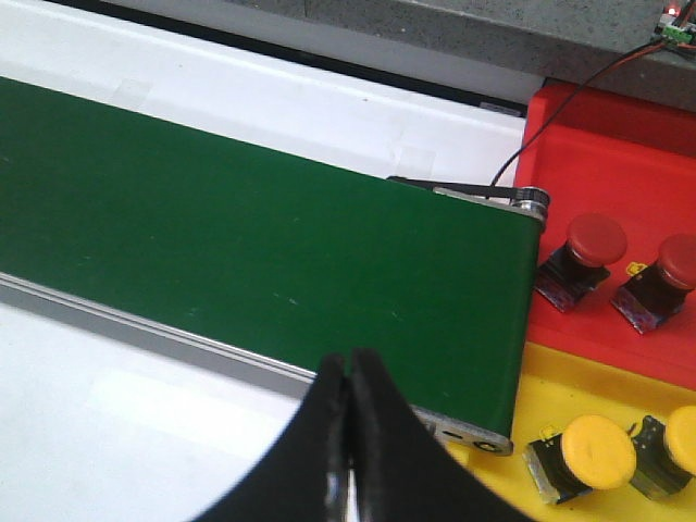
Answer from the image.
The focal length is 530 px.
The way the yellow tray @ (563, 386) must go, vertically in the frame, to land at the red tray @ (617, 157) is up.
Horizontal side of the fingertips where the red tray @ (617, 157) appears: right
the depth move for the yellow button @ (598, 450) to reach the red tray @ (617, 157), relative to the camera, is farther
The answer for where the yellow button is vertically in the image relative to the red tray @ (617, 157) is down.
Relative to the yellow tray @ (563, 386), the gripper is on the left.
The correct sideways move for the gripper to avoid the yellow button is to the left.
